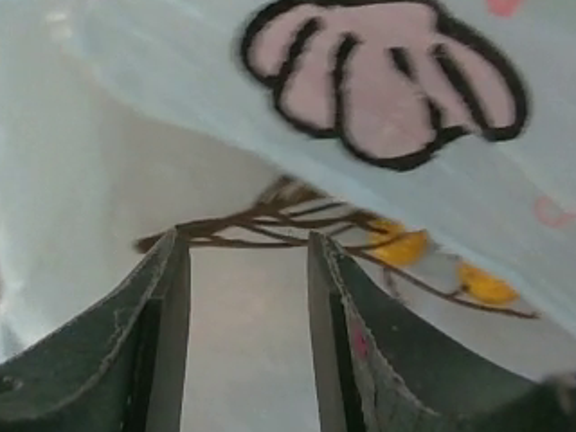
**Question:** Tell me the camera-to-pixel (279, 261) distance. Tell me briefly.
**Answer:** Close to 12.5 inches.

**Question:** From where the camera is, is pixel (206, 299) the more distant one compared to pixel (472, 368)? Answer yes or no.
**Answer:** yes

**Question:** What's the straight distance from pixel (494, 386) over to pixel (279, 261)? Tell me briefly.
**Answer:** It comes to 9.6 inches.

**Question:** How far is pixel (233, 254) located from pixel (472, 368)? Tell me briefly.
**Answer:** About 9.6 inches apart.

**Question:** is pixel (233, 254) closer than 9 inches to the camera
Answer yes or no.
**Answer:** no

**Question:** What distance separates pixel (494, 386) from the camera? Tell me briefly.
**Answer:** 3.0 inches or so.

